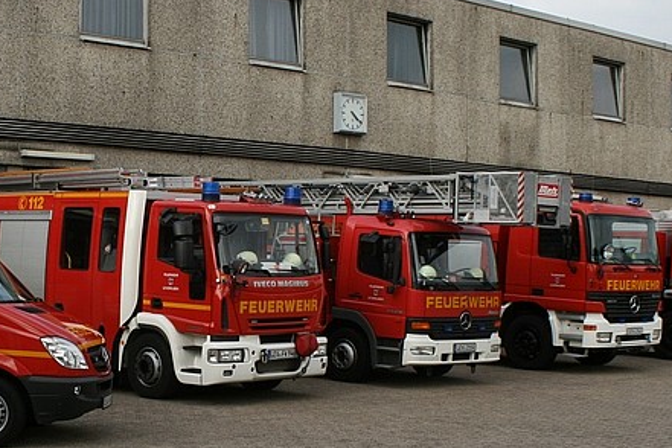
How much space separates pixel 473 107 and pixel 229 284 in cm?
1628

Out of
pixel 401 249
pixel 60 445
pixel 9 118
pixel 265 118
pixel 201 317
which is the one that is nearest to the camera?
pixel 60 445

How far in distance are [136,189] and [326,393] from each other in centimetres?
361

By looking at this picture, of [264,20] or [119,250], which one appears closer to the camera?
[119,250]

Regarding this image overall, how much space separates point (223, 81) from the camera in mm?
24272

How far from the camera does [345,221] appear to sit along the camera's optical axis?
18.0m

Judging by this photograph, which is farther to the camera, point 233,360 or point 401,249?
point 401,249

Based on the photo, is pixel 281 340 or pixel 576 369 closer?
pixel 281 340

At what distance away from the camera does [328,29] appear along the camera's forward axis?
26520 mm

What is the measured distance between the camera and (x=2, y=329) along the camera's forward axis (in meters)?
10.8

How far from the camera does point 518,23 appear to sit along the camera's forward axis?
103 ft

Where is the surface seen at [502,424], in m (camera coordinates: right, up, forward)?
(1.73, -2.10, 13.67)

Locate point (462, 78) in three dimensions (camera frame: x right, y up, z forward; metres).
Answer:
(2.81, 3.26, 29.63)

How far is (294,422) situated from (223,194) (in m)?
4.38

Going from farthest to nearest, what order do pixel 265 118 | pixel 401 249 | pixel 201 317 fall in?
pixel 265 118 → pixel 401 249 → pixel 201 317

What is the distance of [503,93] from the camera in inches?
1227

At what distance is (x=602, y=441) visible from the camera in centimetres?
1260

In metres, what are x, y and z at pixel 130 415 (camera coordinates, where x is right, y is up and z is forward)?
(-2.17, -2.02, 13.42)

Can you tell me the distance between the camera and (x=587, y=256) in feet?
65.0

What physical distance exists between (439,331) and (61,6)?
9151mm

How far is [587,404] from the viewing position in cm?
1598

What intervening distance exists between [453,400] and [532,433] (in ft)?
10.3

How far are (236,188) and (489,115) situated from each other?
1374 cm
